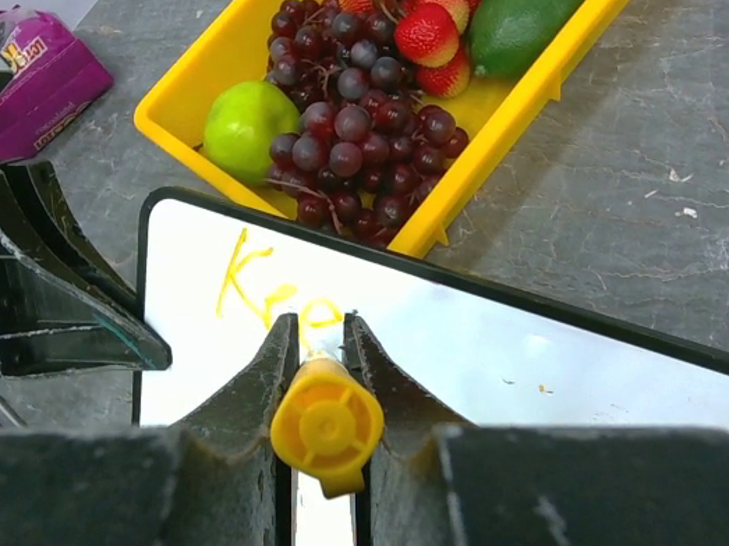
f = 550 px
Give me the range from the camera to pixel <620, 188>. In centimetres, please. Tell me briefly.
Pixel <620, 188> is at a depth of 34.4 centimetres.
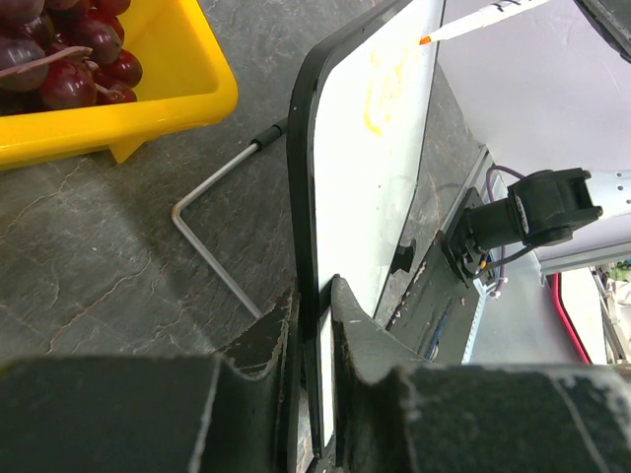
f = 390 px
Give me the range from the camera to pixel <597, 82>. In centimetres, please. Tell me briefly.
Pixel <597, 82> is at a depth of 63.8 centimetres.
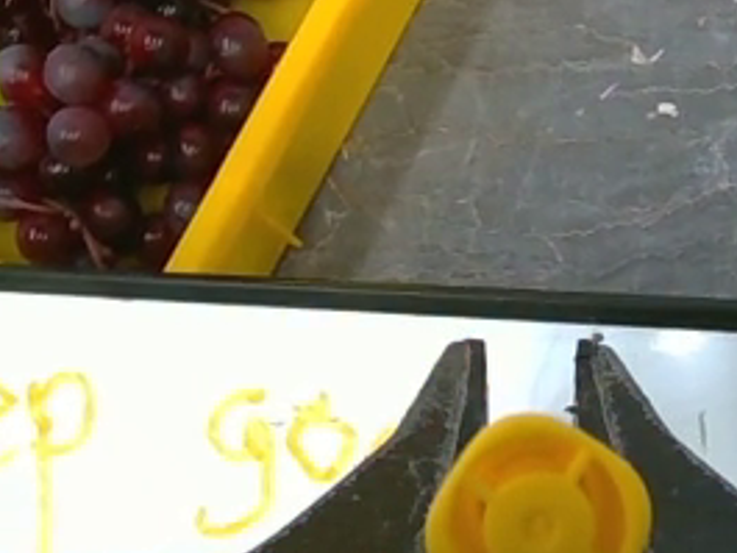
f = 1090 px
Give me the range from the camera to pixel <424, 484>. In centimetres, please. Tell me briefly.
Pixel <424, 484> is at a depth of 9.8 centimetres.
